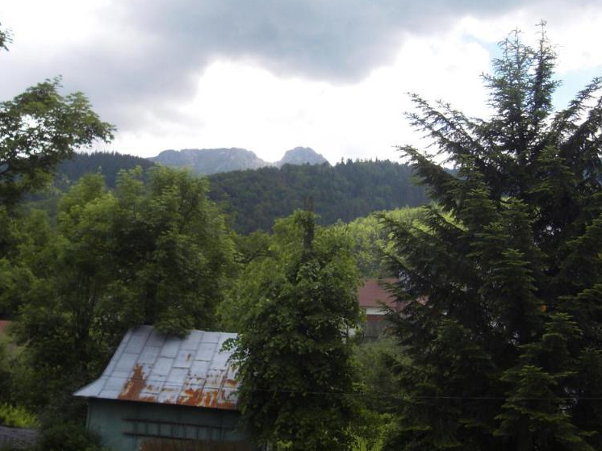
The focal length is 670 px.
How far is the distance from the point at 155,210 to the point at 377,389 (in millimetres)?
12090

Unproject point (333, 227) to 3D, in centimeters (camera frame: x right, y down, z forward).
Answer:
(97, 7, 1935)

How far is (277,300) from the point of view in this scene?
17830mm

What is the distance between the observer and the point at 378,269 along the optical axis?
15743mm

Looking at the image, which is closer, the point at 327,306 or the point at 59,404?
the point at 327,306

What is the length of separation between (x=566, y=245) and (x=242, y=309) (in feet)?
29.5

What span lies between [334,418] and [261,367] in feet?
7.51

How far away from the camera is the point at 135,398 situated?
65.4ft

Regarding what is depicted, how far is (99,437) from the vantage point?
20077mm

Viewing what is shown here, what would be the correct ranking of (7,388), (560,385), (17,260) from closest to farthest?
(560,385) → (7,388) → (17,260)

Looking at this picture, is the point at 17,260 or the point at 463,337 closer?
the point at 463,337

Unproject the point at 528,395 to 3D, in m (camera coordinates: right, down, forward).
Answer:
(4.24, 3.16, 12.26)

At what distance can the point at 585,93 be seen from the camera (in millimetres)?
14560

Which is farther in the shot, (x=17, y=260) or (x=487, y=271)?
(x=17, y=260)

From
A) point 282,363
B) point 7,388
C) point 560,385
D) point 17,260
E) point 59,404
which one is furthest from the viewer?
point 17,260

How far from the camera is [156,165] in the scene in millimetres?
27437

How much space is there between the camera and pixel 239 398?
58.7 ft

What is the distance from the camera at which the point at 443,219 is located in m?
15.0

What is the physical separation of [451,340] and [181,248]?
13.6 m

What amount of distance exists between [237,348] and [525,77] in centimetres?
1039

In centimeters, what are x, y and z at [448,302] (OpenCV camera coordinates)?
(323, 168, 1448)

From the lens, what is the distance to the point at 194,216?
87.9ft

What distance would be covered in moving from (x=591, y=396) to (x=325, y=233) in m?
8.16
